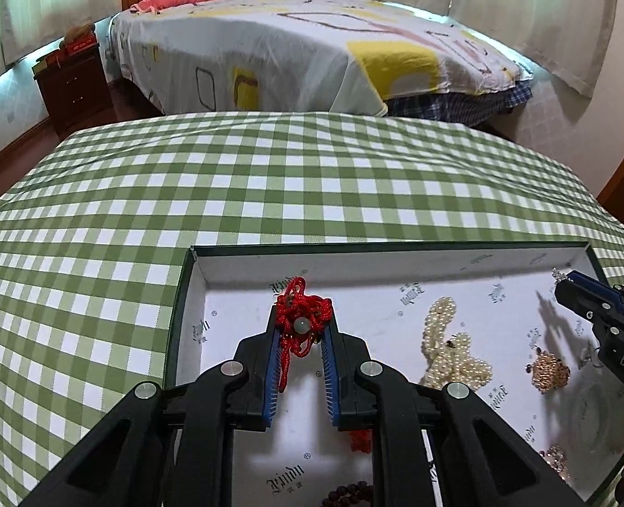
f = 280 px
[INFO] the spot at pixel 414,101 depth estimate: 403 millimetres
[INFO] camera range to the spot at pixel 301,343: 105 millimetres
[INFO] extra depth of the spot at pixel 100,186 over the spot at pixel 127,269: 39 millimetres
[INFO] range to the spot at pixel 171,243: 175 millimetres
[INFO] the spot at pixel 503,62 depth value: 804 millimetres
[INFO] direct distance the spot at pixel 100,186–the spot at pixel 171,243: 114 millimetres
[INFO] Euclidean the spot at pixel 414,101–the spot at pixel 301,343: 453 millimetres
